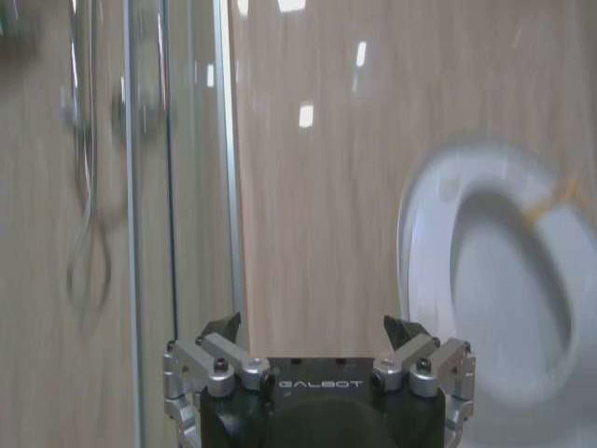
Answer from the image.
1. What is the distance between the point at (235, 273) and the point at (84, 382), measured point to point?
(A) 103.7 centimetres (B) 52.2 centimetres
B
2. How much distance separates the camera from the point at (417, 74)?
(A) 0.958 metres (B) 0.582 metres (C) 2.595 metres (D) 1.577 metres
A
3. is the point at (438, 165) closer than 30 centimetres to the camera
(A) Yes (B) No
B
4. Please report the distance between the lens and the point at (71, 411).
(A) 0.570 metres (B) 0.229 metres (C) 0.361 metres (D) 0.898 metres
D
